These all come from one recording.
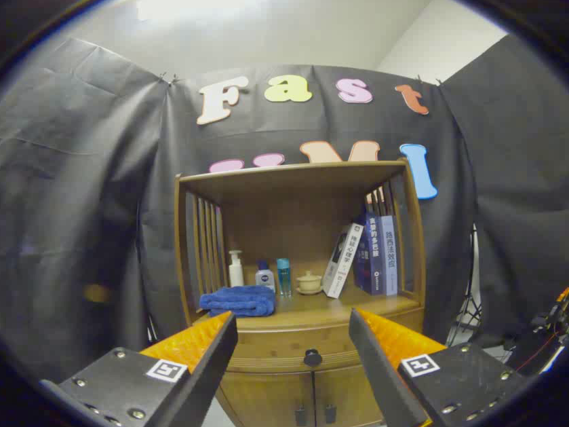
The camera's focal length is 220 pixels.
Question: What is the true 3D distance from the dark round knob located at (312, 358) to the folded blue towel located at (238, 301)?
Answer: 9.1 inches.

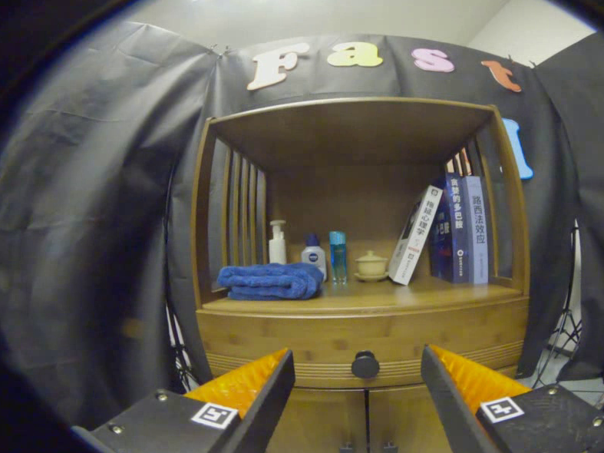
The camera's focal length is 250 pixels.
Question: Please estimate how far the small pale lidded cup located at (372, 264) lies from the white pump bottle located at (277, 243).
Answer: 10.0 inches.

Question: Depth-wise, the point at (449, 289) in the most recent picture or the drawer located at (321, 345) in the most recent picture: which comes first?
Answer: The drawer located at (321, 345) in the most recent picture.

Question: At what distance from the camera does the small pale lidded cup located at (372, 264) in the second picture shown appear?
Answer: 22.2 inches.

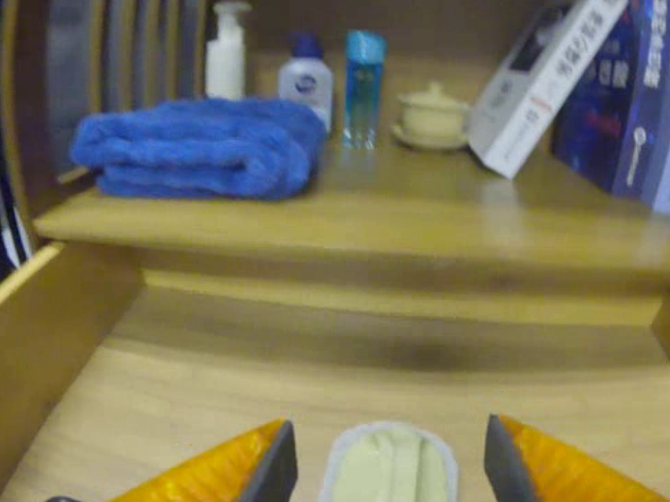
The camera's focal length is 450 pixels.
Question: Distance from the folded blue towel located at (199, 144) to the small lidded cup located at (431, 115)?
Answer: 10.1 inches.

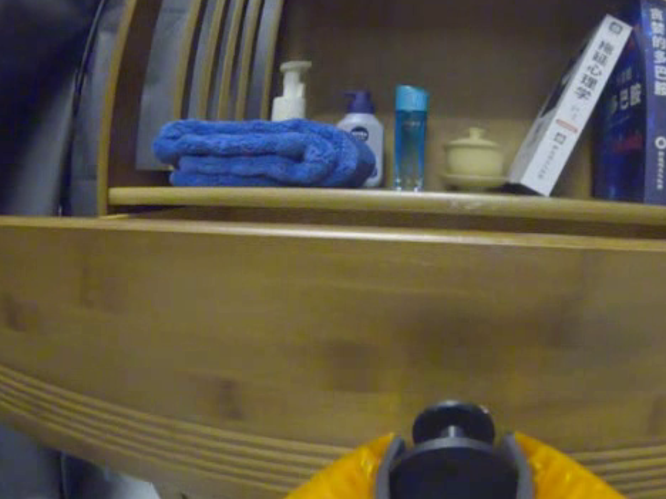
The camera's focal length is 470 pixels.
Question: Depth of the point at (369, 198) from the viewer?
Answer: 11.8 inches.

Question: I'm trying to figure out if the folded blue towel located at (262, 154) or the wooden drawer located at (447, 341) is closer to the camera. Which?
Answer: The wooden drawer.

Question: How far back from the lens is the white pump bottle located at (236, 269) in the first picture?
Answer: 27.7 inches.

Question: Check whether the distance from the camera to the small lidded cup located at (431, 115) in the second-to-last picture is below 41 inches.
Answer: Yep.

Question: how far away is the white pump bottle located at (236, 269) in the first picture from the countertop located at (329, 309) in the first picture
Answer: 13.7 inches.

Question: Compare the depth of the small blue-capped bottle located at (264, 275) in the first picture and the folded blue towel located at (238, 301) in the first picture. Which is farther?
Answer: The small blue-capped bottle.

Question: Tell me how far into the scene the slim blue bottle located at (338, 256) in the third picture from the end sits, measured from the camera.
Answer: 24.0 inches.

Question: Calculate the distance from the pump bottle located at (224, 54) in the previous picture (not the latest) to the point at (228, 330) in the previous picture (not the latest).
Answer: 13.6 inches.

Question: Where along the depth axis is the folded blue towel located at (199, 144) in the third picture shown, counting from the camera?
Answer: 11.4 inches.

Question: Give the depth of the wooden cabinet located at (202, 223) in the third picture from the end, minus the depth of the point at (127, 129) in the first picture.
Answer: -11.2 inches.

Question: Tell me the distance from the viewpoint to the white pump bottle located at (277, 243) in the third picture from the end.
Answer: 25.9 inches.

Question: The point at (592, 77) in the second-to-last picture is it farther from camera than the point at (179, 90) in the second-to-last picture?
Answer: Nope.

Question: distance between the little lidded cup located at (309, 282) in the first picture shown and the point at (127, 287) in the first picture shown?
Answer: 27.1 inches.

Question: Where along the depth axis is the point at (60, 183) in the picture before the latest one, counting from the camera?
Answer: 11.4 inches.

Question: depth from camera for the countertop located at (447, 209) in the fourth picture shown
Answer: 11.3 inches.

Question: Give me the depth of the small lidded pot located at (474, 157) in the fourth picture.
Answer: 19.9 inches.

